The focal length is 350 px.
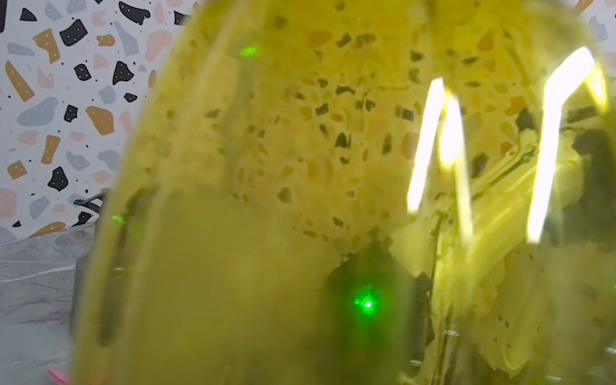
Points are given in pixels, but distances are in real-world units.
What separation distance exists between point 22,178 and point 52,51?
0.203m

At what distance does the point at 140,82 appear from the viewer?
76.5 cm

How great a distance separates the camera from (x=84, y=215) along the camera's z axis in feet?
2.512

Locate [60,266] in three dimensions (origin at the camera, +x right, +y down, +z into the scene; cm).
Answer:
(-39.1, 11.2, 60.7)

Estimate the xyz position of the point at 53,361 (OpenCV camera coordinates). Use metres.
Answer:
(-0.310, 0.196, 0.464)

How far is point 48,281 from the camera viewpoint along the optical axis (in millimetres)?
576

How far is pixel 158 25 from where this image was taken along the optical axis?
2.464 feet

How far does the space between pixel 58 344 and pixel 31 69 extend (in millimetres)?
398

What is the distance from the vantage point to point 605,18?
1.847 ft

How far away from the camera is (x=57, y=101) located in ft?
2.141

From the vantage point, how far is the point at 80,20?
638 millimetres

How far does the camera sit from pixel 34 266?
1.956 feet

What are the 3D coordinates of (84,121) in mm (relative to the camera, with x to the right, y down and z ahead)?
(-404, -120, 700)

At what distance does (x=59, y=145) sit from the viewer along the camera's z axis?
2.230ft
